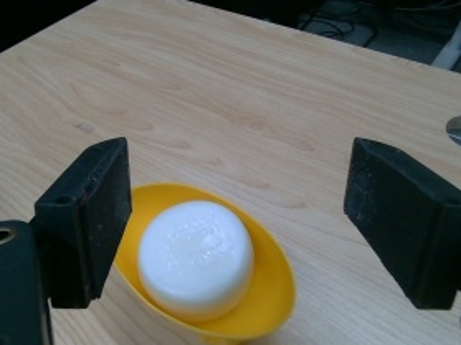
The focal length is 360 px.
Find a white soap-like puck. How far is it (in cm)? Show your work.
Position in the image: (195, 250)
Endpoints: (195, 202), (195, 321)
Span in pixels = 321 − 202 = 119 px
Actual span ≈ 6.5 cm
Depth = focal length × actual span ÷ span in pixels = 360 × 6.5 ÷ 119 = 19.7 cm
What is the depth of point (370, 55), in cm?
40.5
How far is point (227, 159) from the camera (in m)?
0.321
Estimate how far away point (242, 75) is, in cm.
40.3
